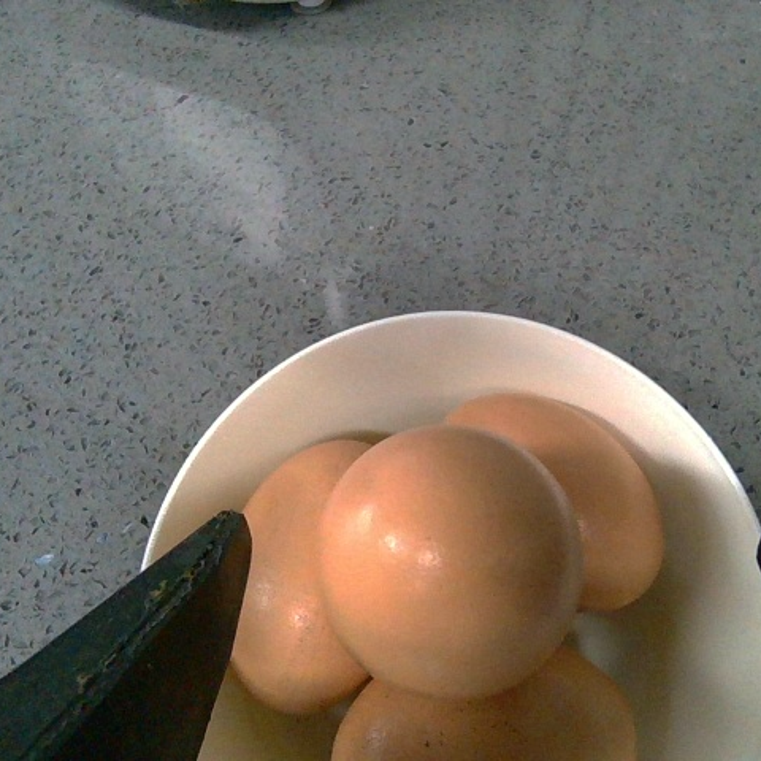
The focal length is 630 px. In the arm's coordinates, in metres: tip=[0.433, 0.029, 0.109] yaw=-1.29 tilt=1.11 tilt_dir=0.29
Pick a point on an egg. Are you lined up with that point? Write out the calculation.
Egg: pixel (451, 563)
Spot straight below the gripper: (490, 530)
Gap right in the picture ≈ -0.006 m
Gap up in the picture ≈ -0.009 m
Picture right, in the arm's axes = (cos(yaw), sin(yaw)) = (cos(-1.29), sin(-1.29)) = (0.277, -0.961)
Picture up, in the arm's axes = (-sin(yaw), cos(yaw)) = (0.961, 0.277)
Move = gap right × picture right + gap up × picture up = -0.006 × (0.277, -0.961) + (-0.009) × (0.961, 0.277) = (-0.010, 0.003) m
New position = tip + move = (0.433, 0.029) + (-0.010, 0.003) = (0.423, 0.032) m
Length of the move = √((-0.010)² + 0.003²) = 0.010 m
Lined up (within 0.02 m)? 0.010 < 0.02, so yes
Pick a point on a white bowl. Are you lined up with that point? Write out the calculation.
White bowl: pixel (695, 650)
Spot straight below the gripper: (490, 530)
Gap right in the picture ≈ 0.043 m
Gap up in the picture ≈ -0.011 m
Picture right, in the arm's axes = (cos(yaw), sin(yaw)) = (cos(-1.29), sin(-1.29)) = (0.277, -0.961)
Picture up, in the arm's axes = (-sin(yaw), cos(yaw)) = (0.961, 0.277)
Move = gap right × picture right + gap up × picture up = 0.043 × (0.277, -0.961) + (-0.011) × (0.961, 0.277) = (0.001, -0.044) m
New position = tip + move = (0.433, 0.029) + (0.001, -0.044) = (0.434, -0.015) m
Length of the move = √(0.001² + (-0.044)²) = 0.044 m
Lined up (within 0.02 m)? 0.044 ≥ 0.02, so no
